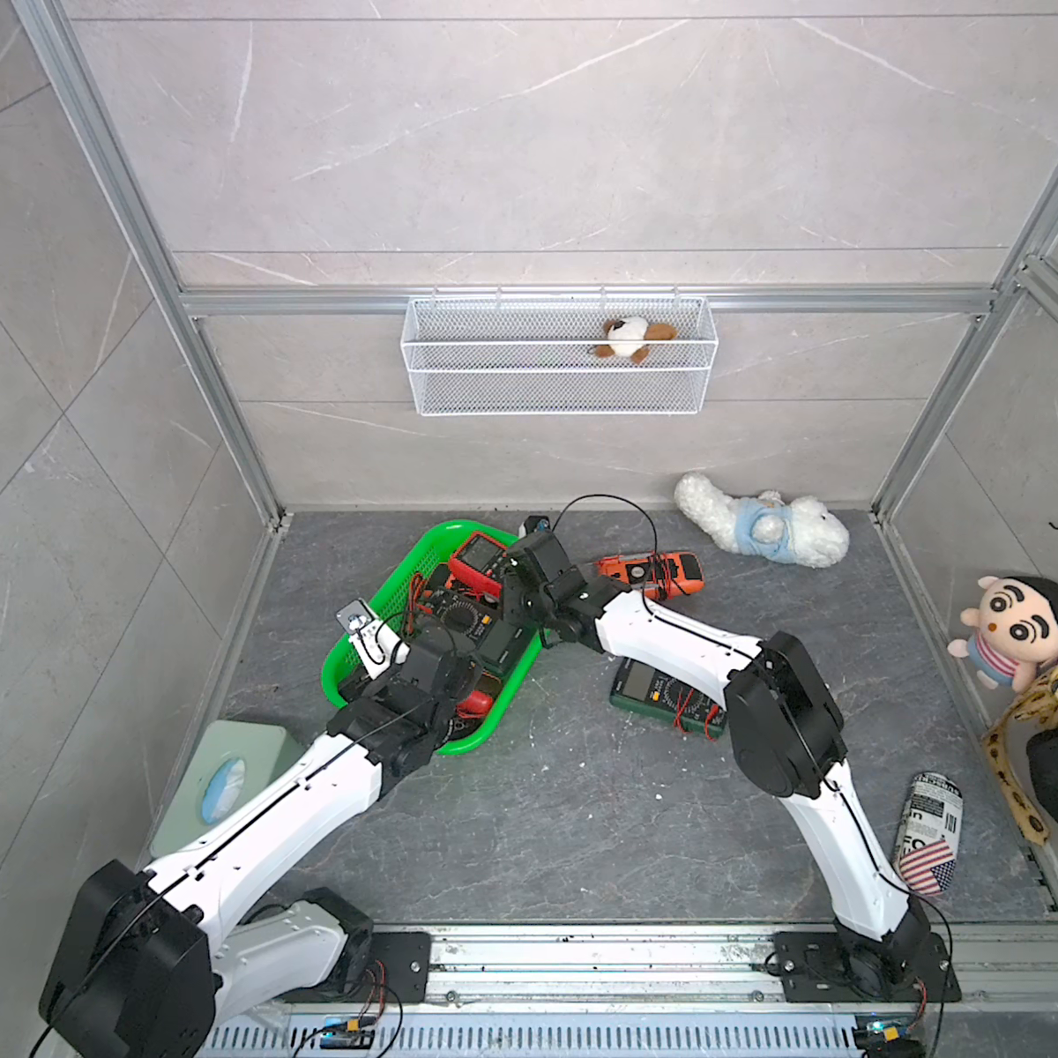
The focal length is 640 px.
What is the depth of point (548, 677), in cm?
100.1
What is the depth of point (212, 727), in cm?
84.9
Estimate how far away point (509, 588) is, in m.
0.88
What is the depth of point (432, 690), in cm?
62.6
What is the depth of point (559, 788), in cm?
89.0
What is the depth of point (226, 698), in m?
1.00
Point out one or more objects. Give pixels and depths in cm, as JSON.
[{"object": "red multimeter with leads", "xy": [479, 562], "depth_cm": 101.2}, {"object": "green plastic basket", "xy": [451, 599], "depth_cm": 99.0}, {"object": "green multimeter grey screen", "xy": [483, 631], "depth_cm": 95.7}, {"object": "orange multimeter back side", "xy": [663, 575], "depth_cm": 106.8}, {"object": "white plush dog blue shirt", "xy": [739, 525], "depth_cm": 109.7}, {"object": "pale green plastic bin", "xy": [234, 761], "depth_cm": 83.3}]
